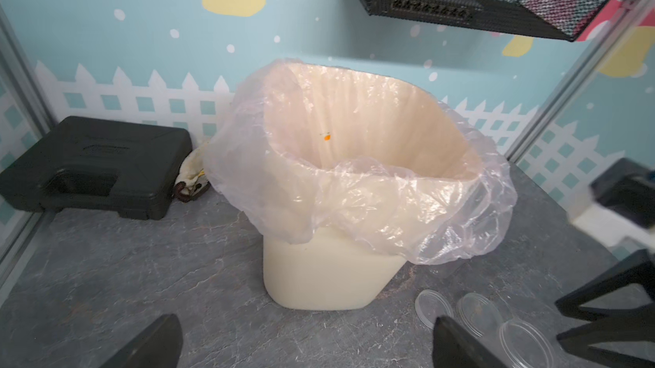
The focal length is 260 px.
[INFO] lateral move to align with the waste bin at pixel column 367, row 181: right by 4 cm
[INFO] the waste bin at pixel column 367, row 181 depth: 18 cm
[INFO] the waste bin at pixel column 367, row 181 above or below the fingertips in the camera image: above
